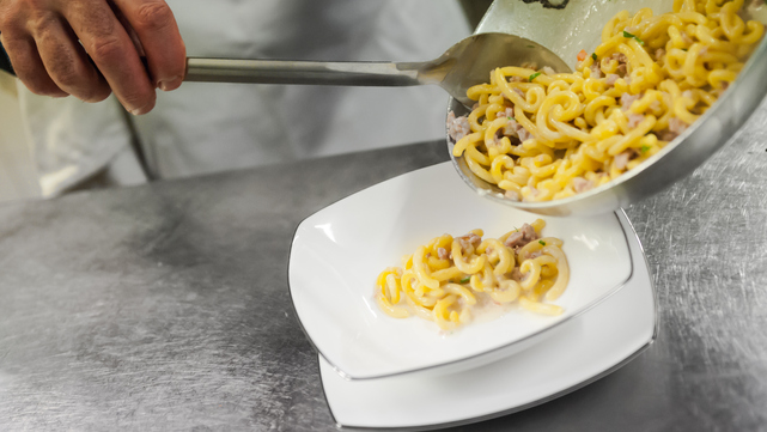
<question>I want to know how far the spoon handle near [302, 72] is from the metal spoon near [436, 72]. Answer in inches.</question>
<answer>3.7</answer>
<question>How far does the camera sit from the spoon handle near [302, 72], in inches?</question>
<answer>23.7</answer>
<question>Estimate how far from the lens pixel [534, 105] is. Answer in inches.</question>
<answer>24.8</answer>
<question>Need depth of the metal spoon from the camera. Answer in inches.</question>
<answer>25.2</answer>
